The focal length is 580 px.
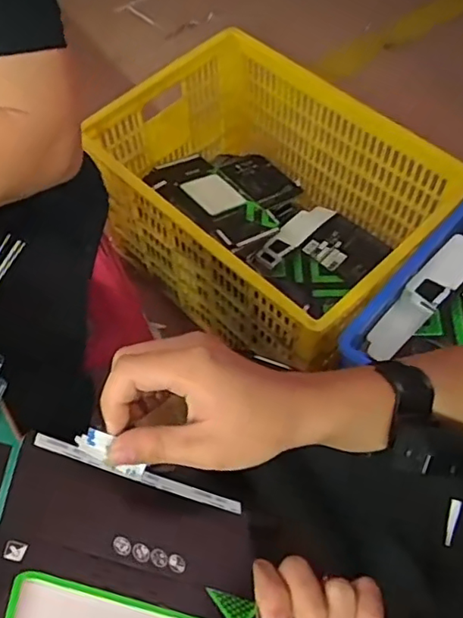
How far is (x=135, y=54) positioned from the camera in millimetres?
2211

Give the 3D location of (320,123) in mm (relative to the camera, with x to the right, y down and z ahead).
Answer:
(207, -433, 1351)

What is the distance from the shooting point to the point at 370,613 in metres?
0.347

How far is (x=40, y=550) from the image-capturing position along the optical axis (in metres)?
0.286

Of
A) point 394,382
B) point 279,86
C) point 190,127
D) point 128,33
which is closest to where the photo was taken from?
point 394,382

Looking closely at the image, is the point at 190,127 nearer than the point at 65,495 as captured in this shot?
No

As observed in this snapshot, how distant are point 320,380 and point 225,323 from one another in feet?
2.979

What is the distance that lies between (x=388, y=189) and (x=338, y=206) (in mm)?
197

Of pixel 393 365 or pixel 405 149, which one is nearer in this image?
pixel 393 365

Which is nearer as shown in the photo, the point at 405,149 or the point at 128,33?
the point at 405,149

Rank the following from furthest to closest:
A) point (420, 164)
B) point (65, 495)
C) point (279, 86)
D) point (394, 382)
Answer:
point (279, 86) → point (420, 164) → point (394, 382) → point (65, 495)

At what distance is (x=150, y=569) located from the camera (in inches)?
12.44

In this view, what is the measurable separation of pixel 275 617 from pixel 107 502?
116 millimetres

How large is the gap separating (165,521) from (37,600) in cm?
9.5

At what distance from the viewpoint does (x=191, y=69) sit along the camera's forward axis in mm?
1336

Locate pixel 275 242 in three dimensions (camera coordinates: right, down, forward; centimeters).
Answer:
(11.1, -16.9, 146.8)

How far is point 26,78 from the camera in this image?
54.2 cm

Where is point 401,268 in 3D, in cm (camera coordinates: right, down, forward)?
(31.9, -7.7, 108.6)

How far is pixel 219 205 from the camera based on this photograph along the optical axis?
1.420m

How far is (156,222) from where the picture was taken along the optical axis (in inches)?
47.65

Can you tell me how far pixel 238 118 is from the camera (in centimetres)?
156.1

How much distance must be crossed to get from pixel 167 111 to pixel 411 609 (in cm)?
129.0

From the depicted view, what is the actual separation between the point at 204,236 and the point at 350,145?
49.1 cm
